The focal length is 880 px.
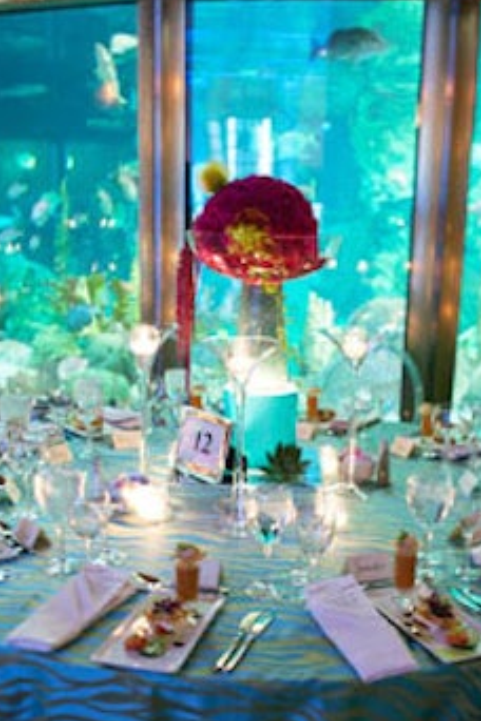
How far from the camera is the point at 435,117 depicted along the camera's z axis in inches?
172

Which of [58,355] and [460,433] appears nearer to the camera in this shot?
[460,433]

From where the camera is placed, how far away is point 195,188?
15.3 ft

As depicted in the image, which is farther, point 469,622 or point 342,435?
point 342,435

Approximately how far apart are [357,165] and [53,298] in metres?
1.85

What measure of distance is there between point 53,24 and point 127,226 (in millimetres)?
1102

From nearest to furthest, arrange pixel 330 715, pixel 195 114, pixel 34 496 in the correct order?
pixel 330 715, pixel 34 496, pixel 195 114

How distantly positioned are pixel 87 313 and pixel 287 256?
8.84 ft

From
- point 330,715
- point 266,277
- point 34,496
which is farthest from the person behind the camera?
point 266,277

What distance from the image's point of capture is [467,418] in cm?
294

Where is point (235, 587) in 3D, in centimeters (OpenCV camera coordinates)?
(-1, 49, 185)

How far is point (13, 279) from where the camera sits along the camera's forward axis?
17.0 feet

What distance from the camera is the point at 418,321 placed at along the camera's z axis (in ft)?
14.8

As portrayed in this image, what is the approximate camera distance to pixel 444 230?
14.5 feet

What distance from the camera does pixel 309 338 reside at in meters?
4.74

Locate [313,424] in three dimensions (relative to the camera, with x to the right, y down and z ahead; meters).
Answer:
(0.25, 0.22, 2.99)

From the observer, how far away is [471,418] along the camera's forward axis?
2906 millimetres

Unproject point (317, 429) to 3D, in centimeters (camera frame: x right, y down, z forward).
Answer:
(26, 23, 298)

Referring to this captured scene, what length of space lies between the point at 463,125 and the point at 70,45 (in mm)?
2086

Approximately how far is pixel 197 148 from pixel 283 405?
98.0 inches

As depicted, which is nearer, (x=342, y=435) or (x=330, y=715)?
(x=330, y=715)

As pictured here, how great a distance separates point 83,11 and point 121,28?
0.25 m

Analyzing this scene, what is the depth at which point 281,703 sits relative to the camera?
1.47 m
